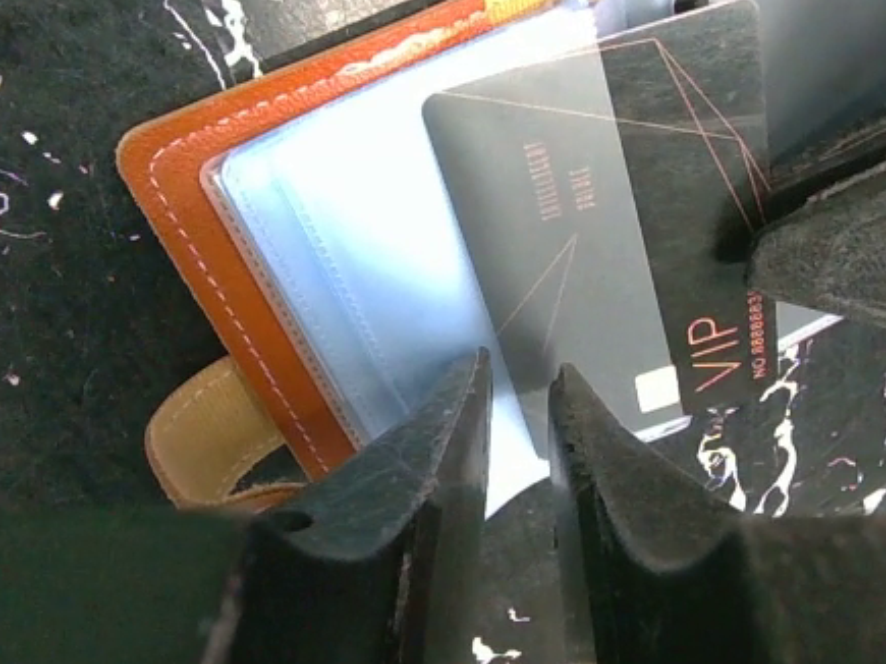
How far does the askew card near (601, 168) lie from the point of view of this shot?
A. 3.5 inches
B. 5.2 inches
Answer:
B
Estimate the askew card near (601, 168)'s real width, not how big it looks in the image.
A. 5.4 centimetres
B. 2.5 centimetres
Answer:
A
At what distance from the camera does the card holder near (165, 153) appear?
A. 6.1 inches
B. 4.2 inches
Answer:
B
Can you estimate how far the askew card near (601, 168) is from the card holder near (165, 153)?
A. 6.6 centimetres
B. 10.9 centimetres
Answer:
A
